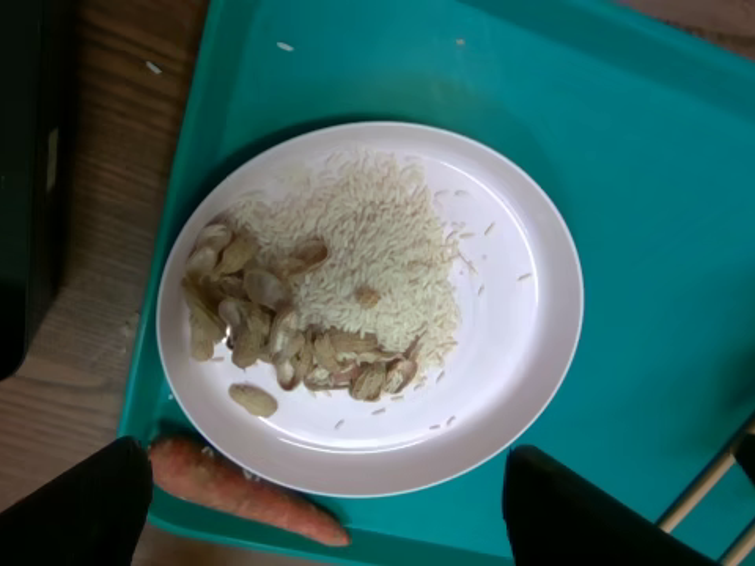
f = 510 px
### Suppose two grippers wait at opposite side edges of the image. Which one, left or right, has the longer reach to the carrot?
right

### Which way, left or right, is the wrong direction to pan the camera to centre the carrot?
right

